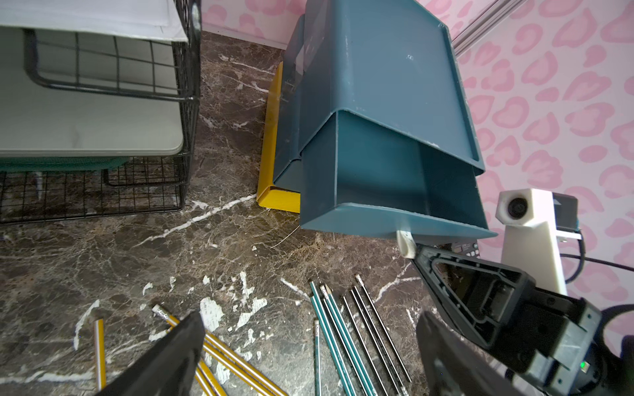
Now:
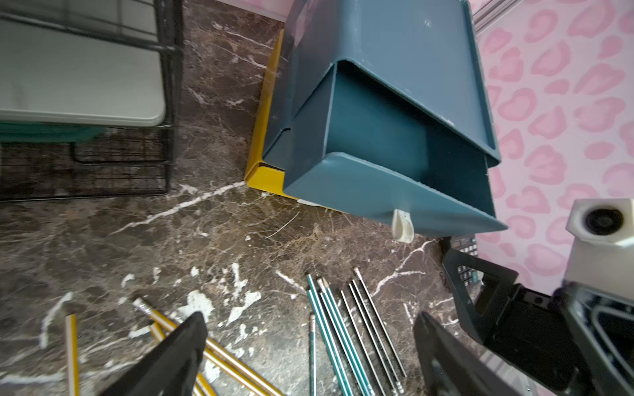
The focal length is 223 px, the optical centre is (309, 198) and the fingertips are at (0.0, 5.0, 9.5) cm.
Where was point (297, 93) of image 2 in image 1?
[302, 129]
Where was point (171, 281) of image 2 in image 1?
[185, 289]
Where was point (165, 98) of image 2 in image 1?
[183, 131]
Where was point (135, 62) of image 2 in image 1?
[160, 107]
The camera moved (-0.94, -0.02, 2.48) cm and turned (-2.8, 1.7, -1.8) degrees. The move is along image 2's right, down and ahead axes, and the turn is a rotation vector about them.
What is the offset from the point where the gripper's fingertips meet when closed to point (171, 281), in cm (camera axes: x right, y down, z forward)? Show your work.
Match in image 1: (185, 289)
Lens distortion: small
Without the rotation = (185, 289) rotated by (2.8, -1.7, 1.8) degrees = (176, 274)
Parallax in y = 274 - 281 = -7 px, too small to triangulate
Depth ~ 24.5 cm
Right of the camera ~ -15.2 cm
Down from the camera ~ 8.7 cm
From the fingertips = (right, down, depth) - fingertips = (-15.2, 8.7, 24.5) - (0.0, 5.0, 9.5) = (-15.2, 3.7, 15.0) cm
Between the fingers? no
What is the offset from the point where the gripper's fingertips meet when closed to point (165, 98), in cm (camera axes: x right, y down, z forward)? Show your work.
Match in image 1: (183, 131)
Lens distortion: small
Without the rotation = (183, 131) rotated by (2.8, -1.7, 1.8) degrees = (174, 113)
Parallax in y = 113 - 98 = 15 px
Pixels from centre = 113 - 198 = -85 px
Depth = (focal length * move down - pixels from centre * move ahead) / parallax = (223 * (-0.02) - (-85) * 2.48) / 15 = (-4.46 - (-210.8)) / 15 = 206.34 / 15 = 13.8 cm
Right of the camera ~ -8.9 cm
Down from the camera ~ -5.8 cm
From the fingertips = (right, down, depth) - fingertips = (-8.9, -5.8, 13.8) - (0.0, 5.0, 9.5) = (-8.9, -10.8, 4.3) cm
Between the fingers? no
